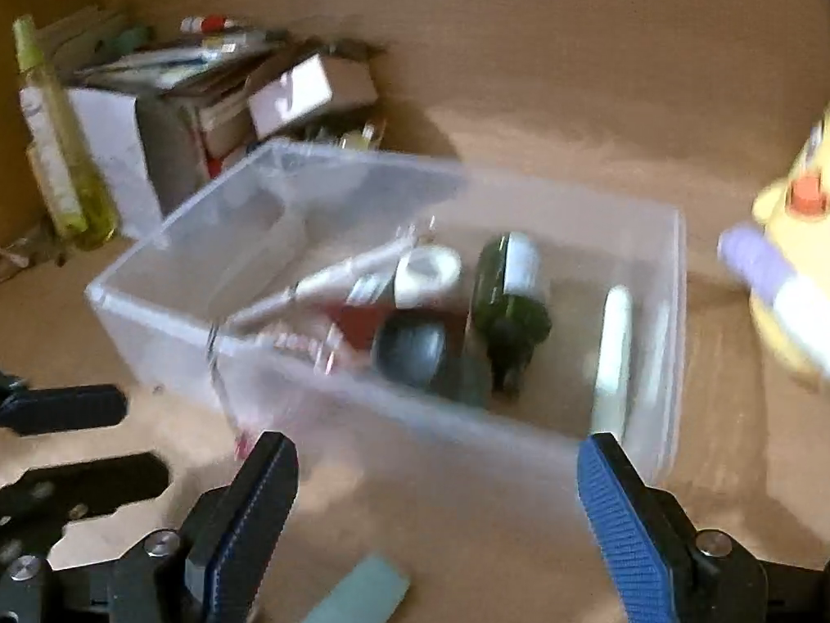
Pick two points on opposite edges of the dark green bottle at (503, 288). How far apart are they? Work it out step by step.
Actual span ≈ 7.4 cm
Edges: (494, 240), (522, 379)
Apparent span = sqrt((522 - 494)^2 + (379 - 240)^2) = 142 px
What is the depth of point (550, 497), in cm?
16.4
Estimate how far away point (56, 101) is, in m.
0.288
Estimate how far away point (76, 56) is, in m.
0.342
